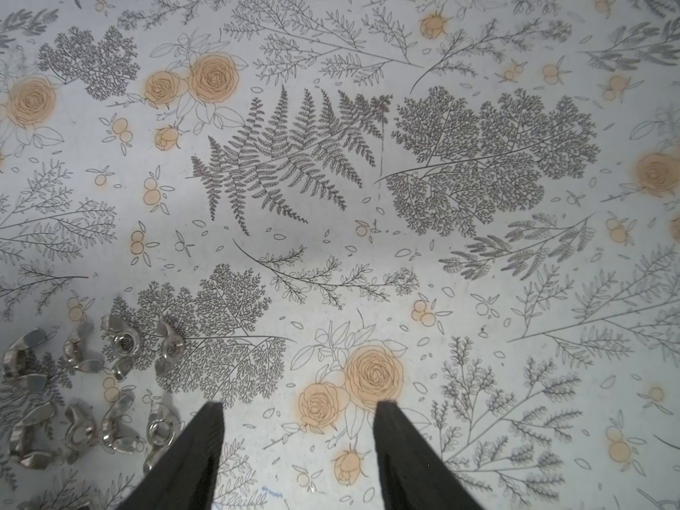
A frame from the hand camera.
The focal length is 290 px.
(1) tcp to the loose nuts at column 81, row 352 along the approach axis, how far
1) 14.3 cm 2) 8.6 cm
Solution: 2
(2) Which way to the loose nuts at column 81, row 352 from the tool tip, left or right?
1) left 2) right
Solution: 1
